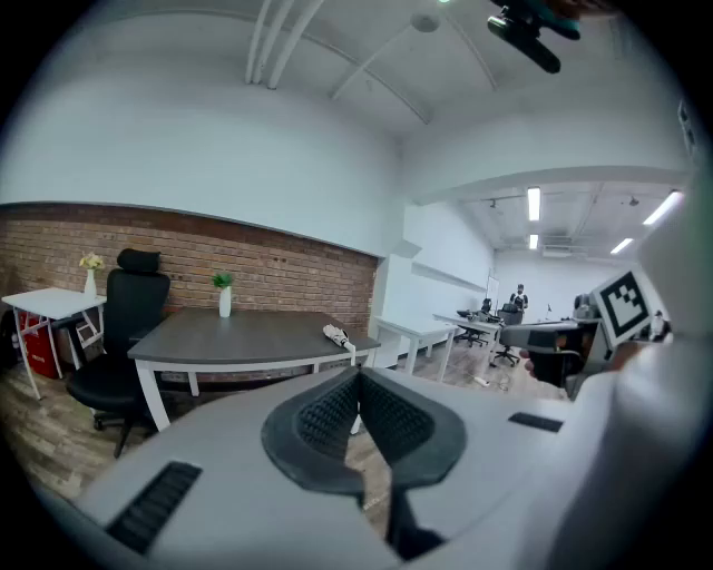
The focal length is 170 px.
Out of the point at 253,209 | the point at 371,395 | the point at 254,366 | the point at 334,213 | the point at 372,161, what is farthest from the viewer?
the point at 372,161

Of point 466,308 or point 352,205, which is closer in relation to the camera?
point 352,205

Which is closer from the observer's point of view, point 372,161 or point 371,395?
point 371,395

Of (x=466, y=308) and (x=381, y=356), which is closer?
(x=381, y=356)

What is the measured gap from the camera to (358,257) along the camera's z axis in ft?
6.133

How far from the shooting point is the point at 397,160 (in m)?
1.961

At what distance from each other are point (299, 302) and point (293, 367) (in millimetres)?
685

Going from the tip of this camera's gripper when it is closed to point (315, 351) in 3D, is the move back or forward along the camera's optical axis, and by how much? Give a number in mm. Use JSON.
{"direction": "forward", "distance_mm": 666}

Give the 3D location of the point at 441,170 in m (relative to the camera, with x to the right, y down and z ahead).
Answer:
(0.962, -1.275, 1.551)

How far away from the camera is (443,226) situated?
2.804m

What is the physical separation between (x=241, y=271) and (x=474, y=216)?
5.089 m

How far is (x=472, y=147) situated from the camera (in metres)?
1.259

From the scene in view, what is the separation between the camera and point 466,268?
3541 millimetres

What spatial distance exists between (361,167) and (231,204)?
53.51 inches

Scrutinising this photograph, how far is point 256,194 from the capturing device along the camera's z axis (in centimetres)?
108.8

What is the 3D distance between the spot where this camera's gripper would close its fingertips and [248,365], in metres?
0.711

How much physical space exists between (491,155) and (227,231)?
247.9 cm

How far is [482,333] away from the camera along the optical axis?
3.848 m

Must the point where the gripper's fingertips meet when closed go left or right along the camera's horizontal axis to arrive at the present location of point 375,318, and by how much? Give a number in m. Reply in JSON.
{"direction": "right", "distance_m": 0.210}

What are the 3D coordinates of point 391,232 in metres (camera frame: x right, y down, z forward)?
(0.416, -0.609, 1.873)

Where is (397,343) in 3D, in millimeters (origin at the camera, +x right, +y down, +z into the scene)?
(541, 769, 2090)

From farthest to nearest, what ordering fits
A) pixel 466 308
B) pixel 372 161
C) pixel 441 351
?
pixel 466 308 > pixel 441 351 > pixel 372 161

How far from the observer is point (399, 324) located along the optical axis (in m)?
1.541

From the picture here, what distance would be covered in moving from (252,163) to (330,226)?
849 mm

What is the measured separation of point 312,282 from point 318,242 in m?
0.391

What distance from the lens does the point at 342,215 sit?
5.101 ft

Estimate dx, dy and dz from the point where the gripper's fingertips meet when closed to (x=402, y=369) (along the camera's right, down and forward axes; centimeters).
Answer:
(64.5, 112.1, 203.6)
